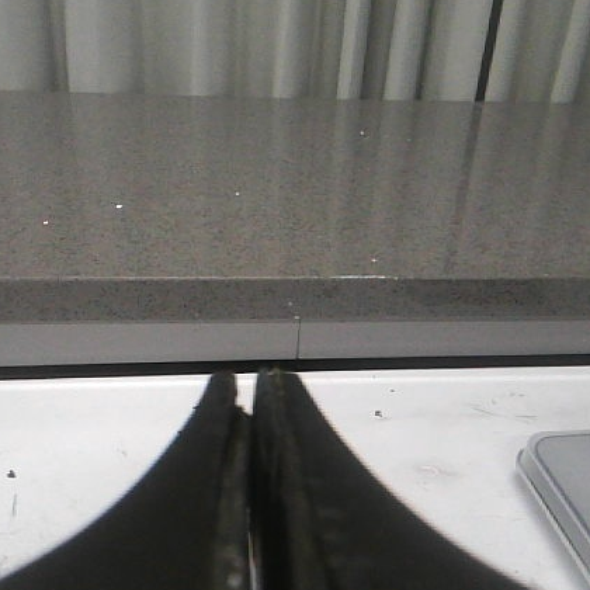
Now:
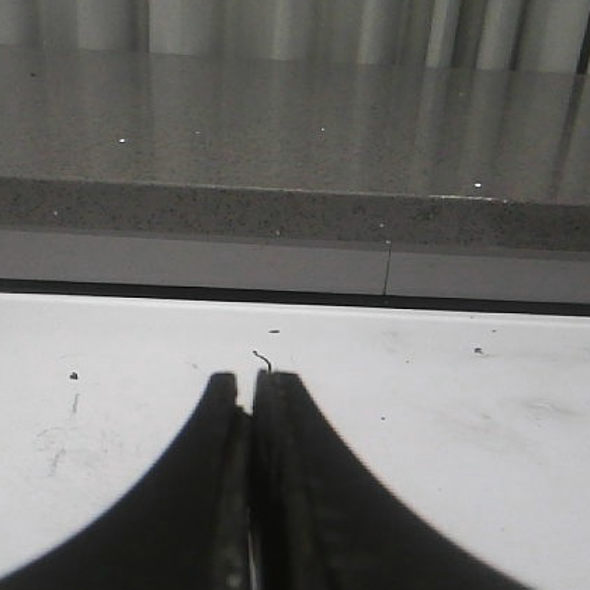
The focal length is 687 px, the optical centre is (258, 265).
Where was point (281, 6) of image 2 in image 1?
[197, 46]
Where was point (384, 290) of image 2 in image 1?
[296, 354]
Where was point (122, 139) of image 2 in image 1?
[46, 221]
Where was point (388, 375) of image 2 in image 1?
hidden
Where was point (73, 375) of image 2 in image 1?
[11, 474]
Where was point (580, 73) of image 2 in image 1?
[479, 101]
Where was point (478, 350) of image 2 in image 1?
[378, 413]
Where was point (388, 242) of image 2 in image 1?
[297, 317]
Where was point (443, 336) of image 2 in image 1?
[348, 400]
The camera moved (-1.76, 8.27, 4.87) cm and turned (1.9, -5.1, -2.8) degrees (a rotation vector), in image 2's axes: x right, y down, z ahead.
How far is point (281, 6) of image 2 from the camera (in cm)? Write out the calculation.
Same point in image 1: (197, 46)
Lens distortion: small
Corrected for the turn = (197, 46) rotated by (-1.9, 5.1, 2.8) degrees = (269, 70)
Disparity in y = 70 - 6 = 64 px
Pixels from centre = 70 - 265 = -195 px
Depth = (focal length · move down - pixels from centre · move ahead) / disparity = (687 · 8.27 - (-195) · 4.87) / 64 = (5681.49 - (-949.65)) / 64 = 6631.14 / 64 = 103.6 cm
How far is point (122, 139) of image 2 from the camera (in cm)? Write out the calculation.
Same point in image 1: (46, 221)
Lens distortion: small
Corrected for the turn = (46, 221) rotated by (-1.9, 5.1, 2.8) degrees = (113, 236)
Disparity in y = 236 - 139 = 97 px
Pixels from centre = 236 - 265 = -29 px
Depth = (focal length · move down - pixels from centre · move ahead) / disparity = (687 · 8.27 - (-29) · 4.87) / 97 = (5681.49 - (-141.23)) / 97 = 5822.72 / 97 = 60.0 cm
